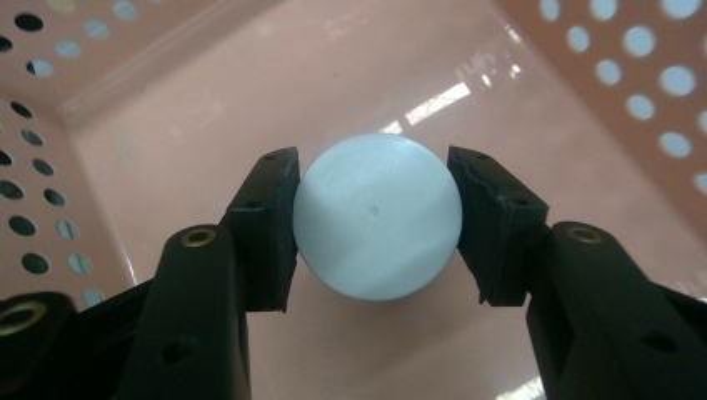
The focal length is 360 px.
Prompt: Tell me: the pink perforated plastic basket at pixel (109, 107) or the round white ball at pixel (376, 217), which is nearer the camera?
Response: the round white ball

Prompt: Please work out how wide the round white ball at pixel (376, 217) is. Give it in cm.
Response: approximately 3.9 centimeters

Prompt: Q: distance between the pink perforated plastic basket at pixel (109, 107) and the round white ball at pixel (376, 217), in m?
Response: approximately 0.158 meters

